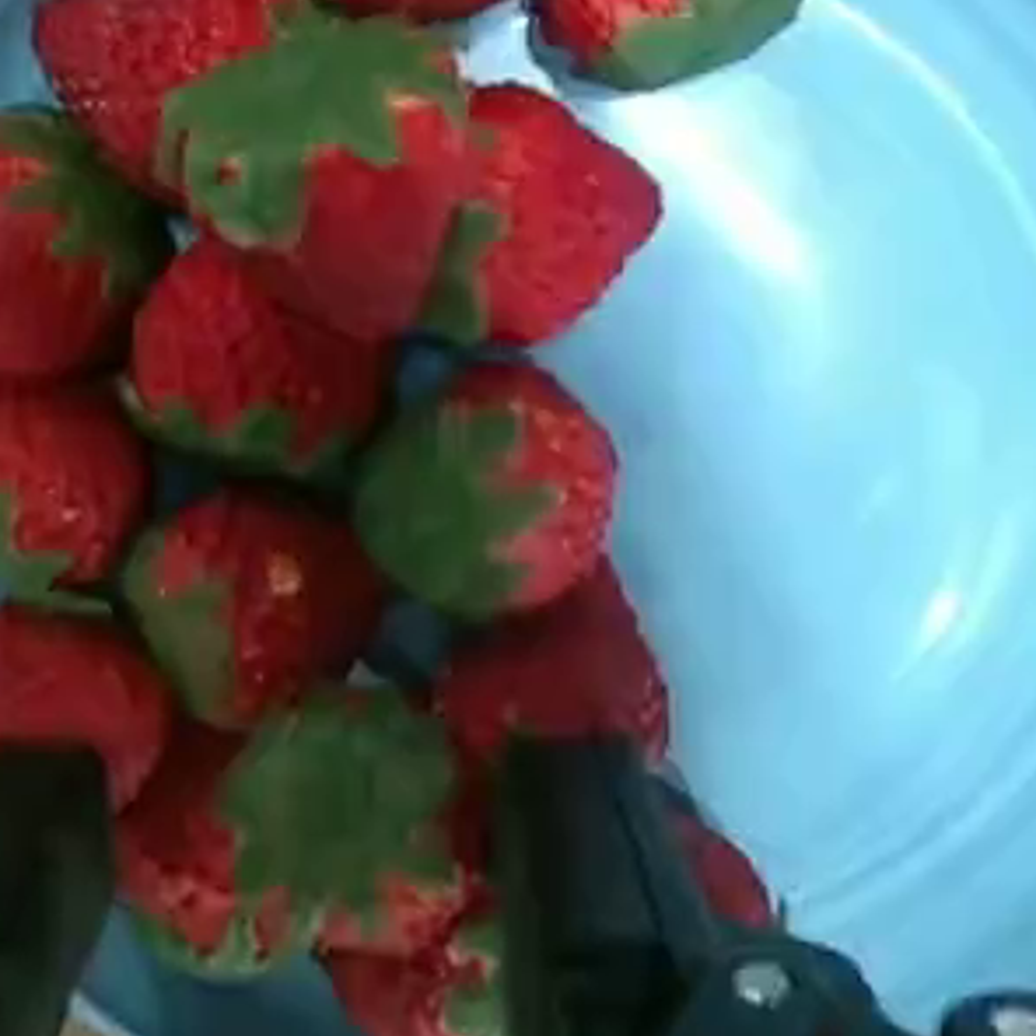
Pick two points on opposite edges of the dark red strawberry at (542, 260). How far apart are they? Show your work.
Real size ≈ 2.6 cm
Edge pixels: (525, 341), (573, 118)
Apparent size = sqrt((573 - 525)^2 + (341 - 118)^2) = 228 px
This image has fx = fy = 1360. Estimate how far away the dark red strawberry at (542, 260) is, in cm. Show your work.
Depth = focal length * real size / apparent size = 1360 * 2.6 / 228 = 15.5 cm
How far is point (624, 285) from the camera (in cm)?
18.2
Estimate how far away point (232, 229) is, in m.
0.13
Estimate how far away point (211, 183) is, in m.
0.13
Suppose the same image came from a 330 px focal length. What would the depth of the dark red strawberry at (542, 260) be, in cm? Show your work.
Depth = focal length * real size / apparent size = 330 * 2.6 / 228 = 3.8 cm
